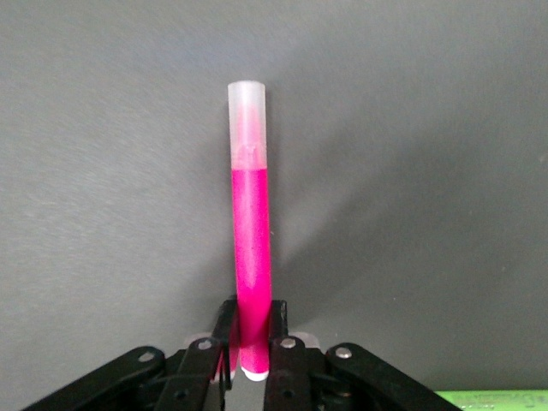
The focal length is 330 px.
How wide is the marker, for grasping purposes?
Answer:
1.5 centimeters wide.
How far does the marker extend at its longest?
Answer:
It's 13.0 centimeters long.
